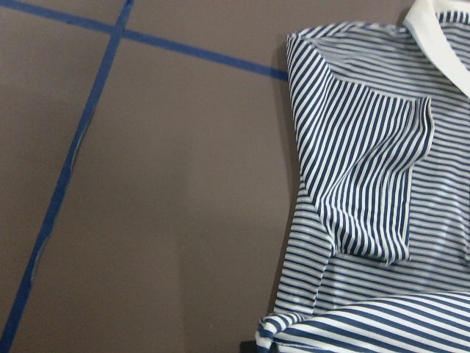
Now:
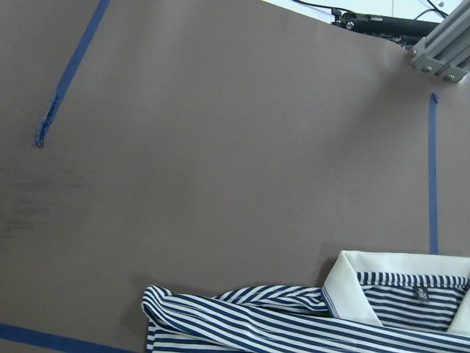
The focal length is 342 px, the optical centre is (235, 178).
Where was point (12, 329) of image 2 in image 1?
[160, 43]
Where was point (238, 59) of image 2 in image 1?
out of view
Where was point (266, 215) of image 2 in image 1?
out of view
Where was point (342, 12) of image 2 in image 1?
out of view
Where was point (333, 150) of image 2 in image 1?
out of view
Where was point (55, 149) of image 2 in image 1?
out of view
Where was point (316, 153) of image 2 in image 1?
out of view
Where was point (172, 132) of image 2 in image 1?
out of view
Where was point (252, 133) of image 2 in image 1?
out of view
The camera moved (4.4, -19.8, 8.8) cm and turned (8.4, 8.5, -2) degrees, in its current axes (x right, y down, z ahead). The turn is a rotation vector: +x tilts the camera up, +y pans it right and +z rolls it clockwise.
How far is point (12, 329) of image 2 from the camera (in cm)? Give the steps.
In image 1: (160, 43)
Lens distortion: small
Without the rotation = (160, 43) rotated by (-8.4, -8.5, 2) degrees = (113, 90)
Shift in y = 90 - 329 = -239 px
Pixels from centre = 90 - 178 = -88 px
Depth = (focal length × move down - pixels from centre × move ahead) / shift = (342 × (-19.8) - (-88) × 8.8) / (-239) = (-6771.6 - (-774.4)) / (-239) = -5997.2 / (-239) = 25.1 cm
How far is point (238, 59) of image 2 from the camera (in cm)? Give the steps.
In image 1: out of view, so can't triangulate
Estimated depth ≈ 37.8 cm
